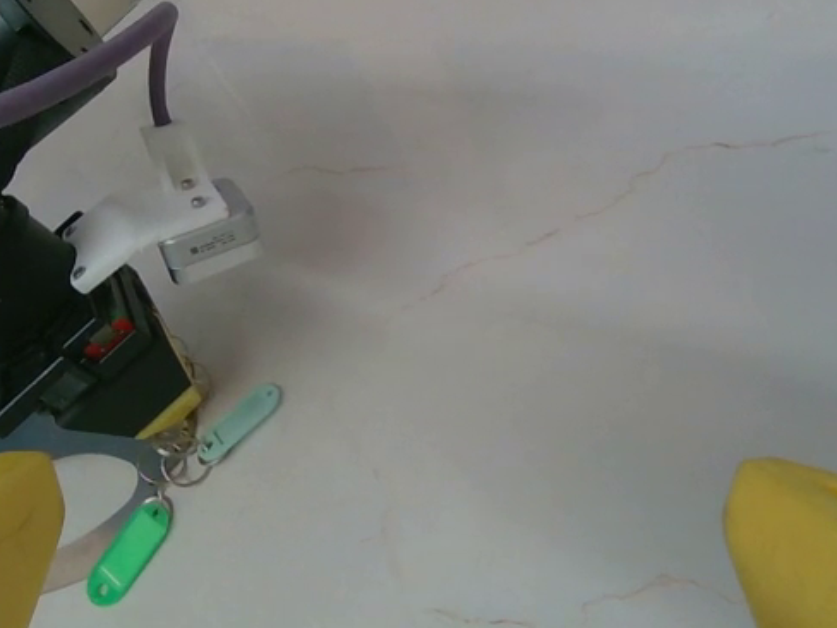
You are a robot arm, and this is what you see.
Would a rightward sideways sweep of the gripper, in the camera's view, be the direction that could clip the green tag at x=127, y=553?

No

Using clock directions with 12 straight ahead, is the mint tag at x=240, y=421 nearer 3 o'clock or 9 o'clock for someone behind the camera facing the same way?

9 o'clock

